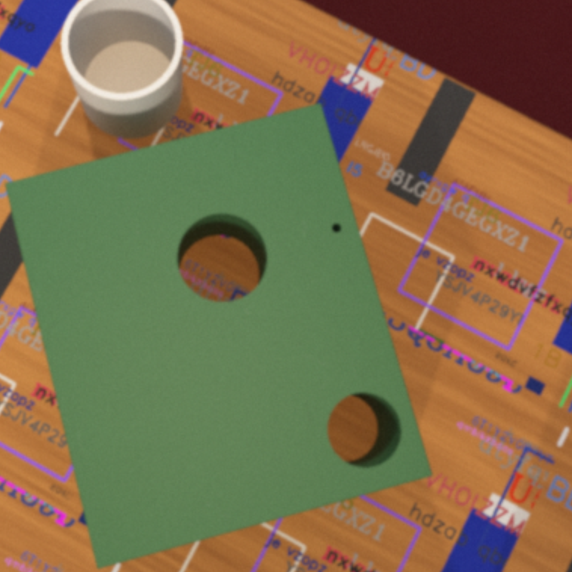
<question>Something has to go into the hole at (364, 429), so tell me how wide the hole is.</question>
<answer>Around 0.03 m.</answer>
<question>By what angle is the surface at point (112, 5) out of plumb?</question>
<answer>Around 0°.</answer>
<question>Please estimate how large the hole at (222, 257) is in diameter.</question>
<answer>Around 0.04 m.</answer>
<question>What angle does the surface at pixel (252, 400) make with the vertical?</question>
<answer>Around 90°.</answer>
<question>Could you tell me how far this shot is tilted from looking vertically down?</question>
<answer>Around 10°.</answer>
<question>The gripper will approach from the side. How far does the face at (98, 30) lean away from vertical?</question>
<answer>Around 1°.</answer>
